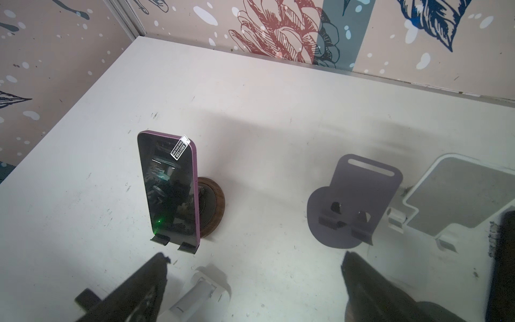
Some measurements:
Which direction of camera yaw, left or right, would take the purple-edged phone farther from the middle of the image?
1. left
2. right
2.
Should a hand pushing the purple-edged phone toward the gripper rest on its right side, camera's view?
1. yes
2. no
2.
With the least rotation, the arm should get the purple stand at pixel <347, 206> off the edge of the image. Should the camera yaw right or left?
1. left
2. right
1.
